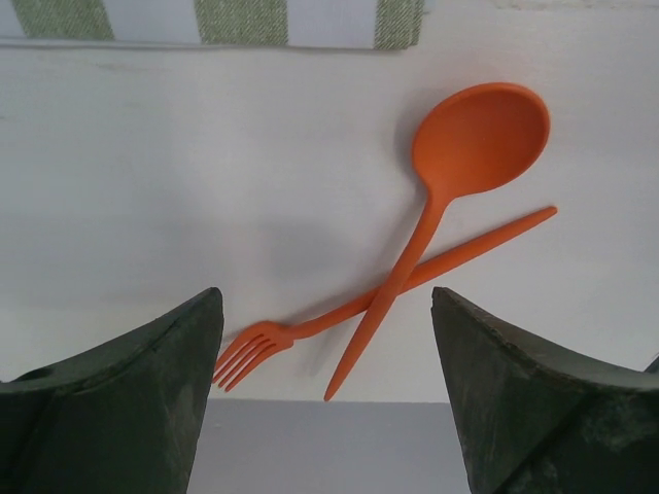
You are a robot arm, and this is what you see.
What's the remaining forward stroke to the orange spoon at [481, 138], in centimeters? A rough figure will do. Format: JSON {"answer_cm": 3}
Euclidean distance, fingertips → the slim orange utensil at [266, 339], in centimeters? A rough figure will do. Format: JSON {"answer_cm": 7}
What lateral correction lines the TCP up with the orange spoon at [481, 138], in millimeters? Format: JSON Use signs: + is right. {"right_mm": 51}
